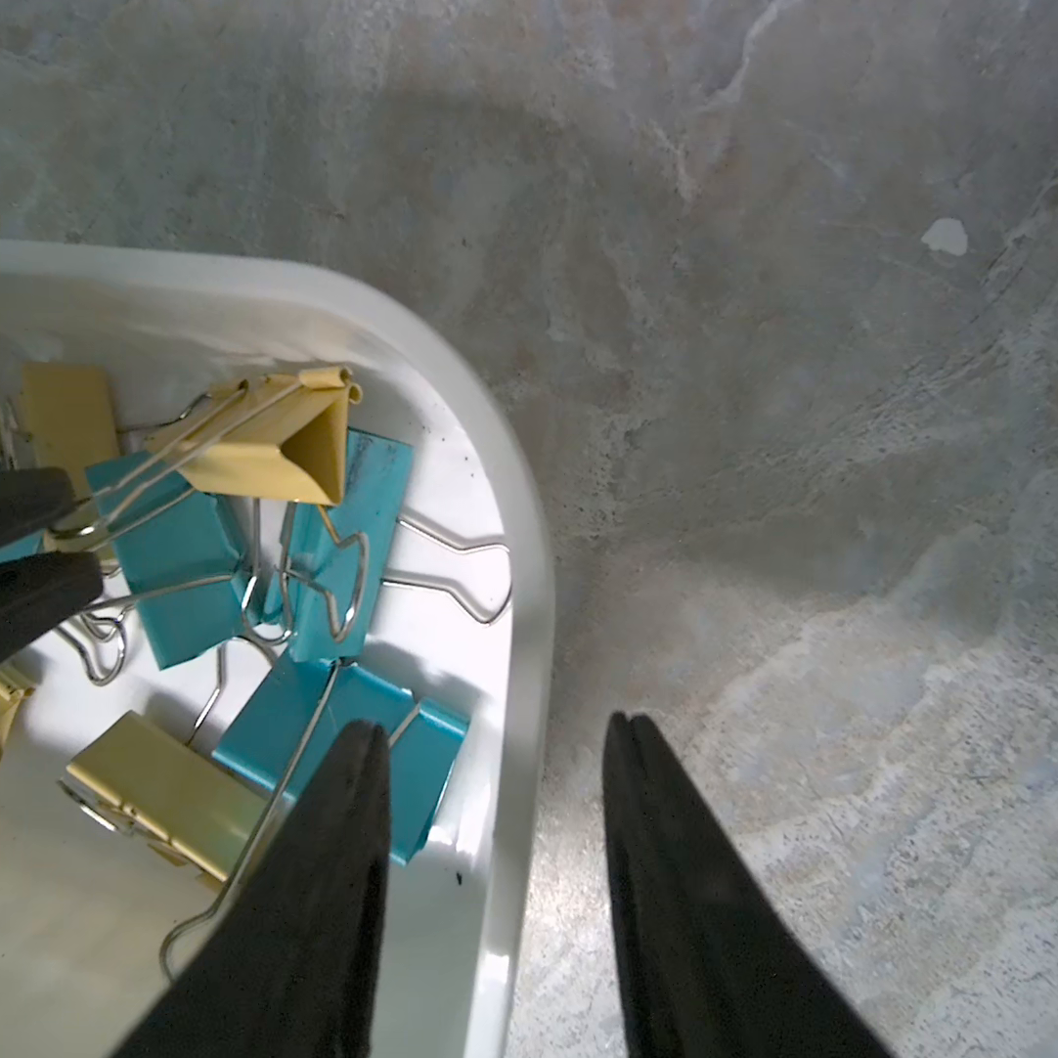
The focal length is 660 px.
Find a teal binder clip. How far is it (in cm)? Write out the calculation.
Position in the image: (180, 555)
Opposite edges: (156, 484), (197, 656)
Size in pixels = sqrt((197 - 156)^2 + (656 - 484)^2) = 177 px
Physical size: about 4.5 cm
Distance from the camera = focal length * physical size / size in pixels = 660 * 4.5 / 177 = 16.8 cm
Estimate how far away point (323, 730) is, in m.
0.180
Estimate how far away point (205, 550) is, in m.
0.175
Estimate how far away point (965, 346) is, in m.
0.144
